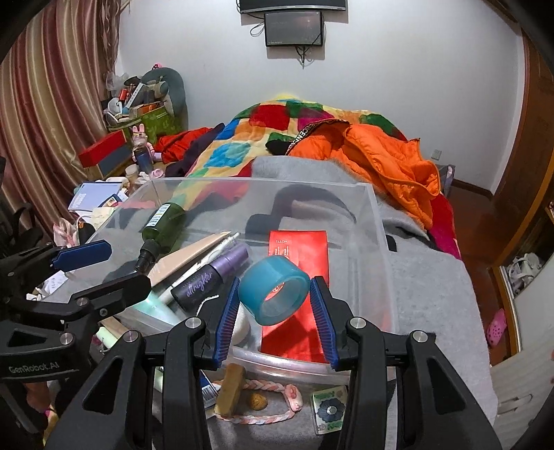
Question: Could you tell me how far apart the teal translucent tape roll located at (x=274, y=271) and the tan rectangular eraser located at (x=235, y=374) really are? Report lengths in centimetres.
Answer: Around 7.9 cm, point to point.

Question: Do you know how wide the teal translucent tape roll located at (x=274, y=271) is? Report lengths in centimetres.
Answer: Looks like 3.4 cm.

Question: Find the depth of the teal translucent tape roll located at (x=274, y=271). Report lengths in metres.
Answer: It's about 0.108 m away.

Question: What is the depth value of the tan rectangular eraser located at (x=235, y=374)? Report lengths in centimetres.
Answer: I'd say 11.7 cm.

